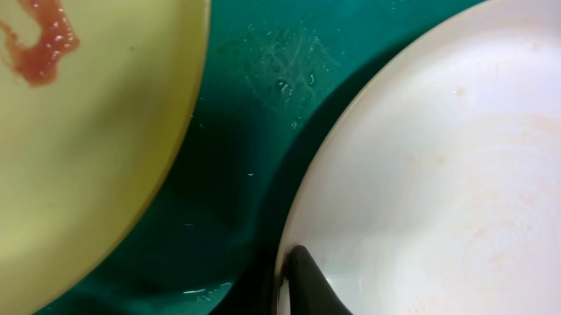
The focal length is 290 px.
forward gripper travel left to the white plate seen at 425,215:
0.6 in.
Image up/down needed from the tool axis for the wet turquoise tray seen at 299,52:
Up.
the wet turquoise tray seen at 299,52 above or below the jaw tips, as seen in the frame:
Above.
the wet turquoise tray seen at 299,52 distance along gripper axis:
1.1 in.
